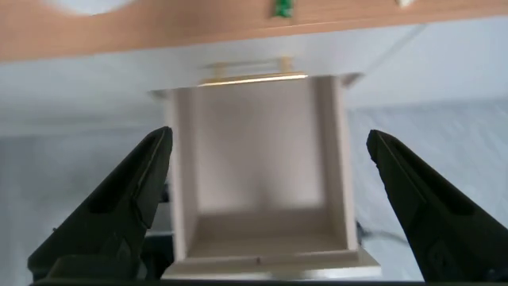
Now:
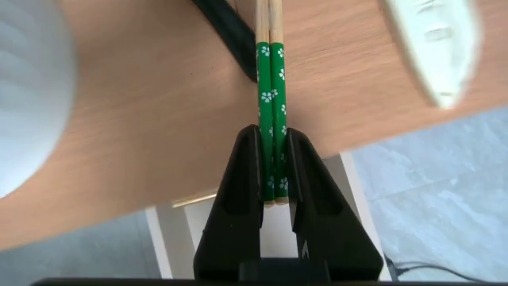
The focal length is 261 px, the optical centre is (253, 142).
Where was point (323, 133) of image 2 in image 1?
[325, 17]
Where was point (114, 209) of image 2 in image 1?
[174, 39]
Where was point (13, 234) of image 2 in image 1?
[103, 43]
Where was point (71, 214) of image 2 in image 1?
[144, 36]
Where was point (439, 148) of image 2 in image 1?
[427, 137]
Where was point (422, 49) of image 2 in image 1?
out of view
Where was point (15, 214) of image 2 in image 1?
[107, 29]
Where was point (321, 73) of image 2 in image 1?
out of view
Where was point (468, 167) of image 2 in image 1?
[448, 158]
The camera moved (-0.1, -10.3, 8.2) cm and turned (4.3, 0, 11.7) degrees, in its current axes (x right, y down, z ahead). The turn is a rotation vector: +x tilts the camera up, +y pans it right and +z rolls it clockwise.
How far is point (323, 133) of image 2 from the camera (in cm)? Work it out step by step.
Same point in image 1: (325, 17)
Lens distortion: small
Without the rotation = (325, 17) rotated by (-4.3, 0, -11.7) degrees = (299, 29)
Parallax in y = 29 - 133 = -104 px
Pixels from centre = 29 - 142 = -113 px
Depth = (focal length · move down - pixels from centre · move ahead) / parallax = (261 · (-10.3) - (-113) · 8.2) / (-104) = (-2688.3 - (-926.6)) / (-104) = -1761.7 / (-104) = 16.9 cm
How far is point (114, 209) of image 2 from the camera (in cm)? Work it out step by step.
Same point in image 1: (174, 39)
Lens distortion: small
Without the rotation = (174, 39) rotated by (-4.3, 0, -11.7) degrees = (159, 78)
Parallax in y = 78 - 209 = -131 px
Pixels from centre = 78 - 142 = -64 px
Depth = (focal length · move down - pixels from centre · move ahead) / parallax = (261 · (-10.3) - (-64) · 8.2) / (-131) = (-2688.3 - (-524.8)) / (-131) = -2163.5 / (-131) = 16.5 cm
